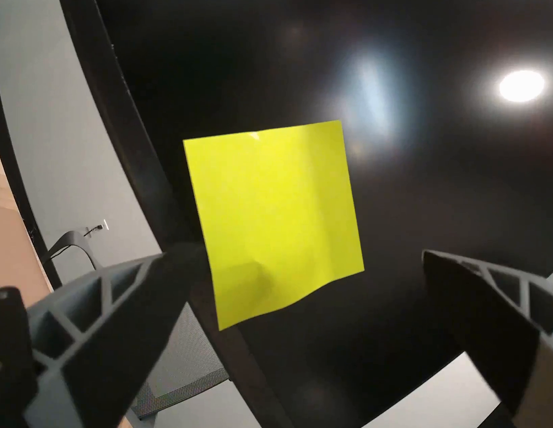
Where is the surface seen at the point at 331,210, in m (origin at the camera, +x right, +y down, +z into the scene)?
(0.026, -0.001, 0.154)

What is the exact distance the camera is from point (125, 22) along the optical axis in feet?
0.40

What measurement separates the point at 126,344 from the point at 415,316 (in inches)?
5.90

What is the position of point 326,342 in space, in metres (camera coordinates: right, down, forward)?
(0.024, 0.064, 0.165)

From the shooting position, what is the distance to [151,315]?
85 millimetres

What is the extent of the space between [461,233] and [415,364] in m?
0.08

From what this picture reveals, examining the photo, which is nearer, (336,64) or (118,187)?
(336,64)

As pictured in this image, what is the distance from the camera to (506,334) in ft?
0.22

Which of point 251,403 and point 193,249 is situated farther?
point 251,403

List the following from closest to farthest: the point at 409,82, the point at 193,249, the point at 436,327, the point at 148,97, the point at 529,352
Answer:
the point at 529,352 → the point at 193,249 → the point at 148,97 → the point at 409,82 → the point at 436,327

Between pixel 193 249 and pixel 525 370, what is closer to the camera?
pixel 525 370

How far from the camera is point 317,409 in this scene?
0.17 m

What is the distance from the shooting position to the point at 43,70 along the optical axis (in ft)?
6.79

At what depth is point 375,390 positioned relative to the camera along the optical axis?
0.18 metres

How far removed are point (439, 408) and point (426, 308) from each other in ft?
6.11

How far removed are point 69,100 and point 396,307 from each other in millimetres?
2583

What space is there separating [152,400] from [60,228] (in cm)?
168.5

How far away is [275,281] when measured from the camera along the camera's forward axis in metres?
0.14

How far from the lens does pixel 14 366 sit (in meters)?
0.05

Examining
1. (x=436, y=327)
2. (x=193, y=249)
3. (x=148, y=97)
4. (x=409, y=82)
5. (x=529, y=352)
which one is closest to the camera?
(x=529, y=352)

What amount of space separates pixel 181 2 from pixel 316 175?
9.5cm

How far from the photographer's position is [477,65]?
16.5cm

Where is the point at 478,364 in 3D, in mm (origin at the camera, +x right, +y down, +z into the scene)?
(52, 41, 80)
